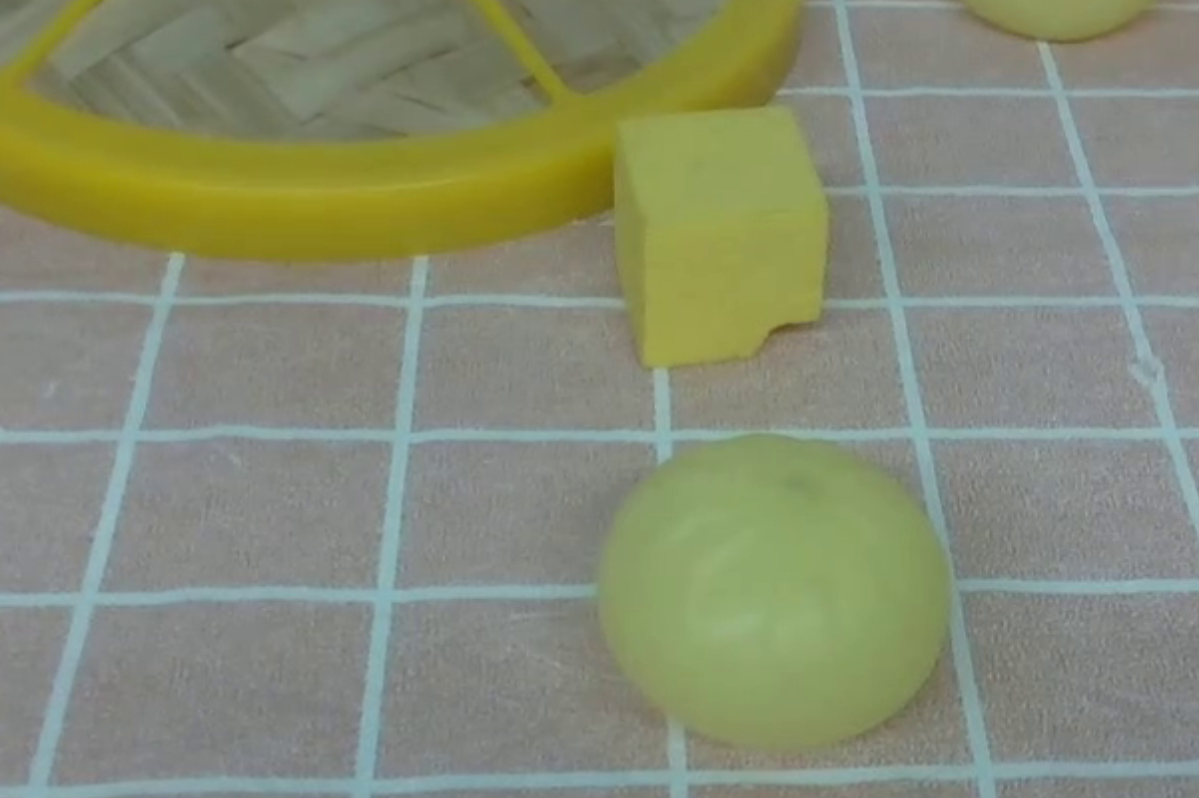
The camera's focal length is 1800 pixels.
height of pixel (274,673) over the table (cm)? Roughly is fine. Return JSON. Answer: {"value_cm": 0}
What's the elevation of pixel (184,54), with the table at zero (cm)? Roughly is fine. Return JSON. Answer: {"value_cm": 2}
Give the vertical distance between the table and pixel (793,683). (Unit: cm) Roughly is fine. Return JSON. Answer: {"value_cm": 2}
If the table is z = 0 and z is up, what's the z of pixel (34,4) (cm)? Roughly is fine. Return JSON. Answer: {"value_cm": 2}
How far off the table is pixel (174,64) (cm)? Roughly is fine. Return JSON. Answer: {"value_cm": 2}
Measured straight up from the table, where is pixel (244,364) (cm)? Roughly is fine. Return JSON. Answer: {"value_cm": 0}
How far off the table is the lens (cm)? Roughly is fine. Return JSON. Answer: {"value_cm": 22}
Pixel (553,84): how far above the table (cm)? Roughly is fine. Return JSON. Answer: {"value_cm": 2}
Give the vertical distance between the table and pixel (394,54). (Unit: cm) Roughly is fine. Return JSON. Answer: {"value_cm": 2}
